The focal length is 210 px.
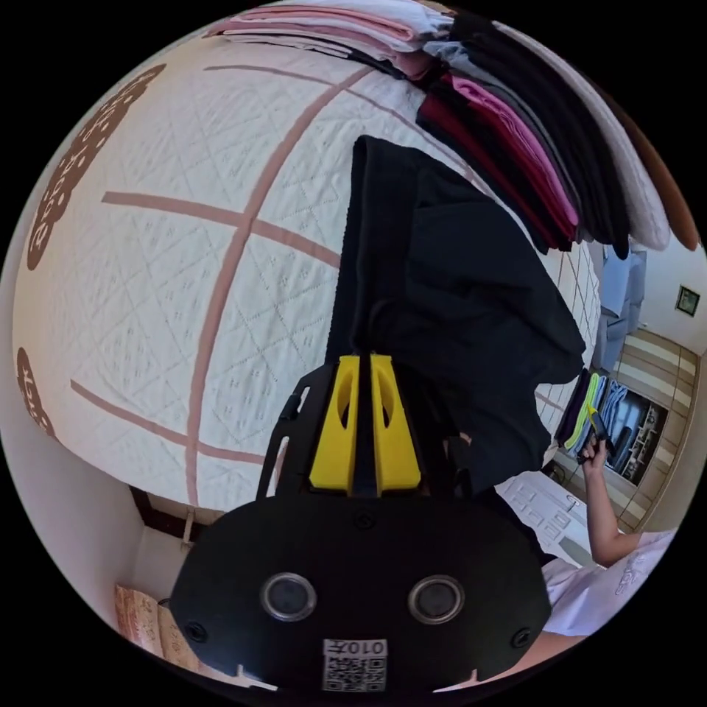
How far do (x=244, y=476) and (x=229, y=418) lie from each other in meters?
0.088

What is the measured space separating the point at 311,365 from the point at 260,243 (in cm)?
13.2

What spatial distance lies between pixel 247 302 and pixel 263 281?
0.080 ft

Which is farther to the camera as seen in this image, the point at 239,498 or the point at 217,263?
the point at 239,498

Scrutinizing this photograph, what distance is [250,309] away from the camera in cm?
17.5

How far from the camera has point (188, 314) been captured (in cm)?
15.5

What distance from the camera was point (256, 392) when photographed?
19.4 centimetres

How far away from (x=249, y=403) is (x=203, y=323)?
9.2 centimetres

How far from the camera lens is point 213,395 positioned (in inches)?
7.02

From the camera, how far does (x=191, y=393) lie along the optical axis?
17.0cm

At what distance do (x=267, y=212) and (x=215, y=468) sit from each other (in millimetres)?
290

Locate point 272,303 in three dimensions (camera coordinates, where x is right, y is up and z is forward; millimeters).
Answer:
(-80, 54, 182)

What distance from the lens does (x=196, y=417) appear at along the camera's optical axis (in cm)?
17.6

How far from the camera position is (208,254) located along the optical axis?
0.487 feet

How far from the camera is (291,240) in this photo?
173 mm

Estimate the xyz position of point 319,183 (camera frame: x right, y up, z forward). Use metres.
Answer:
(-0.038, 0.180, 0.162)

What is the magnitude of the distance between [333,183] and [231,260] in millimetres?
130

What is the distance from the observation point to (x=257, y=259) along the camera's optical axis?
0.547ft

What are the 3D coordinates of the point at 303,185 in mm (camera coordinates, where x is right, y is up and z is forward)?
(-54, 174, 158)

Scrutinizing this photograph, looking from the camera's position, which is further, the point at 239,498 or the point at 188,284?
the point at 239,498
